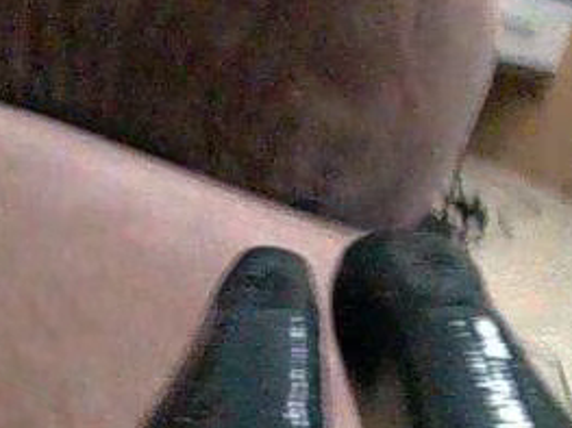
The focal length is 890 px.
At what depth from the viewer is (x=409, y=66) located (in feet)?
1.796

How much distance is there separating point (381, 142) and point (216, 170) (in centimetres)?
10.5

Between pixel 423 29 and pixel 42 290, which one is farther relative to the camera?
pixel 423 29

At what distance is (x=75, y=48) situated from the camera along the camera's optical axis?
586 millimetres

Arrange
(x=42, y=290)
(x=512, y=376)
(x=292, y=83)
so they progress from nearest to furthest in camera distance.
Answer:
(x=512, y=376)
(x=42, y=290)
(x=292, y=83)

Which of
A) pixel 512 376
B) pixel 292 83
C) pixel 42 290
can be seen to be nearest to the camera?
pixel 512 376

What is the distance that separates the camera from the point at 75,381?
0.256 meters

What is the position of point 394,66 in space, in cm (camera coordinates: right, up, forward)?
(6.6, 9.0, 54.5)

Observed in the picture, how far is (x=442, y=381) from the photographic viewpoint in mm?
69

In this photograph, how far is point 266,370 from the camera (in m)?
0.071

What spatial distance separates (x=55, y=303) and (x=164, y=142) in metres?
0.295

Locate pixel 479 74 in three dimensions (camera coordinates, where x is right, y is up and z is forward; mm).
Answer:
(125, 90, 579)

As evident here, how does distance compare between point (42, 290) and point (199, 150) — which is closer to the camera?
point (42, 290)

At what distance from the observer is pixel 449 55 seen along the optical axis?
21.93 inches

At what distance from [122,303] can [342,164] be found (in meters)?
0.270

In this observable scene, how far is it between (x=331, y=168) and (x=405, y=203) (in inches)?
2.45

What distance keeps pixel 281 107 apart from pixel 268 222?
0.111 metres

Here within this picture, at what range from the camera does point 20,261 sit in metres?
0.308

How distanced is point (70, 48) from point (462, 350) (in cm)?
55.1

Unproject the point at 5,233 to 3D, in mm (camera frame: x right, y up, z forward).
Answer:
(-105, -7, 328)

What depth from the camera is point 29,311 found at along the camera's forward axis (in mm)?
280

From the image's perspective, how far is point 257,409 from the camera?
0.218 ft
